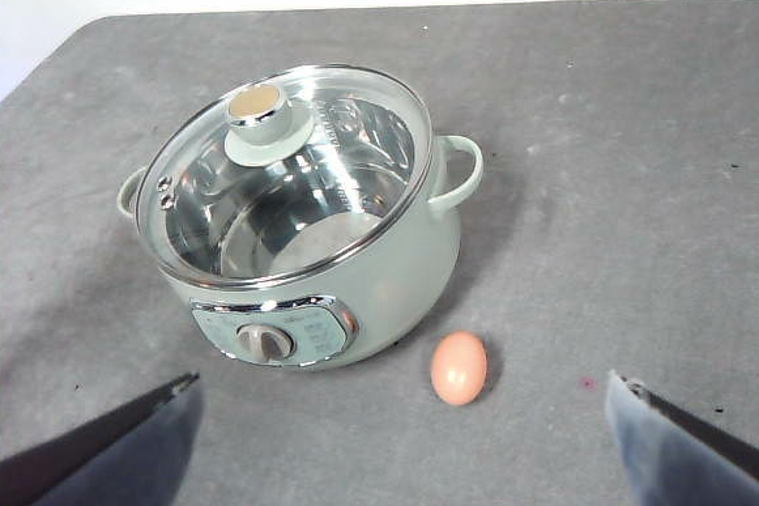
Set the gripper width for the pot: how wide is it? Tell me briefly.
The physical width of the pot comes out to 22.3cm.
